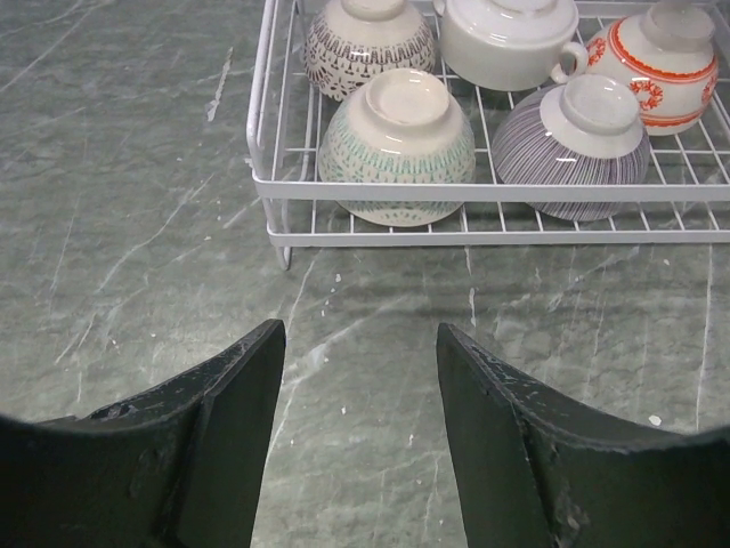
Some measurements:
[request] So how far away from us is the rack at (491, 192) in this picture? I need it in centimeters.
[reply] 25.1
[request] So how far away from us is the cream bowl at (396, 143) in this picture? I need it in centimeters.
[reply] 27.3
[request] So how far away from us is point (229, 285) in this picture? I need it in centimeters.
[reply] 33.3
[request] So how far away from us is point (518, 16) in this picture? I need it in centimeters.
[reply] 33.9
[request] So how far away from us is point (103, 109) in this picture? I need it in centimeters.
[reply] 41.1
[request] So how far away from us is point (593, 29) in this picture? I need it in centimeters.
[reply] 49.1
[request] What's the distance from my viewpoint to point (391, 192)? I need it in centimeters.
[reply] 25.1
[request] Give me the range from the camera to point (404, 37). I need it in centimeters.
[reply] 33.9
